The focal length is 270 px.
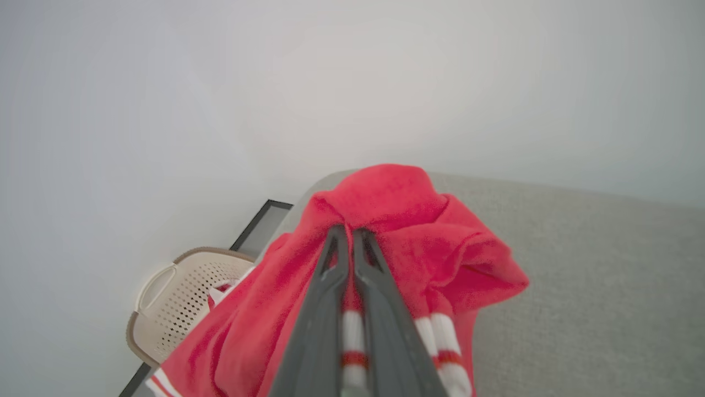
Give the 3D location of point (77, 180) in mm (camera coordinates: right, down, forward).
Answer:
(-466, -20, 445)

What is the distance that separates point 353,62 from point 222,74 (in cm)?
29.4

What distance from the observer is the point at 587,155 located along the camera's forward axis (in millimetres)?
349

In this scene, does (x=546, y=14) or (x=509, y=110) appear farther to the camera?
(x=509, y=110)

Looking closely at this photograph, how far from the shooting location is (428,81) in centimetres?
37.4

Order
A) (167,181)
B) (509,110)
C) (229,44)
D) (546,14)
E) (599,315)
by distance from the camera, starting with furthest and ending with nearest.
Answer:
(167,181), (229,44), (509,110), (546,14), (599,315)

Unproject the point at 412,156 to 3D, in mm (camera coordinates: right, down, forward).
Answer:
(106, -60, 467)

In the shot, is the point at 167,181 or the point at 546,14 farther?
the point at 167,181

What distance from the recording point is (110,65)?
0.448 meters

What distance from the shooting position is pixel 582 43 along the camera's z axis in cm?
27.7

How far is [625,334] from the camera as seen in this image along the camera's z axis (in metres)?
0.192

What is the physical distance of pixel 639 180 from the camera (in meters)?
0.339

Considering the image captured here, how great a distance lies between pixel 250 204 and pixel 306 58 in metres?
0.501

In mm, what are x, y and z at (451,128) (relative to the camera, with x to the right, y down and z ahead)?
(151, -95, 405)

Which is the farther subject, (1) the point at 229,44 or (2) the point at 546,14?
(1) the point at 229,44

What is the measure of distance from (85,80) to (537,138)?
700mm

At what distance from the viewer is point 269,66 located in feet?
1.540

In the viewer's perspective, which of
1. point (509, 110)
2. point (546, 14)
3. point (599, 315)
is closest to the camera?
point (599, 315)

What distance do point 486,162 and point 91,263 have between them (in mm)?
717

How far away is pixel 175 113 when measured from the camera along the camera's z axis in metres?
0.565

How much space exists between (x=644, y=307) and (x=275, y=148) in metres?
0.611

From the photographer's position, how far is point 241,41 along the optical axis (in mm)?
457

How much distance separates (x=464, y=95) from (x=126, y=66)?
57.0cm
